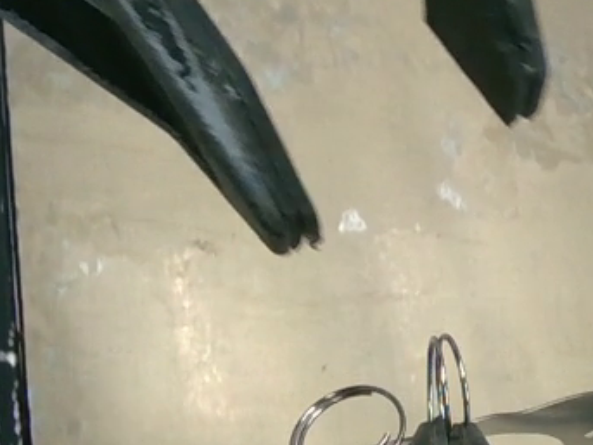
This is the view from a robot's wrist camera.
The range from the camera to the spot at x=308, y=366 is 42.1 cm.
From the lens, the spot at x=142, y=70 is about 12.7 cm away.
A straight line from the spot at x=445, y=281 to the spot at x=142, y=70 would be 35.4 cm long.
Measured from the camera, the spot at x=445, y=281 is 45.6 cm away.
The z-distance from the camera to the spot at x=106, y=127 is 46.7 cm.
